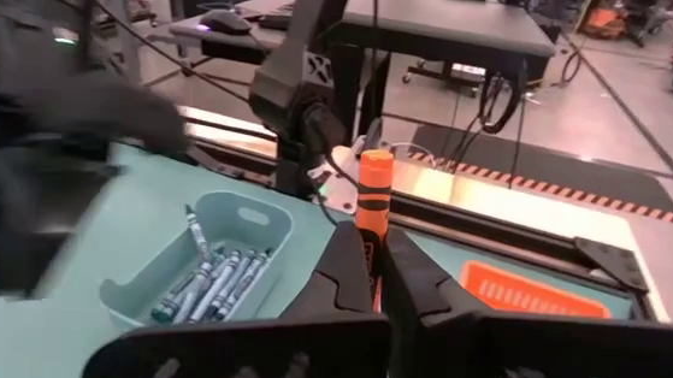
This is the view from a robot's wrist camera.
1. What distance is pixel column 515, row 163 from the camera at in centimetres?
224.1
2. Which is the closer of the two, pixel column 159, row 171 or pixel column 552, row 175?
pixel column 159, row 171
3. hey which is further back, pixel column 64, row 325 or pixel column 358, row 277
pixel column 64, row 325
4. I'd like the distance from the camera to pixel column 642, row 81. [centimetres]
372.2
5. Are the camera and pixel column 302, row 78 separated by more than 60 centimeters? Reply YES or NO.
NO
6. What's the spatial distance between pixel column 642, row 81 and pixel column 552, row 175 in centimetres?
254.0
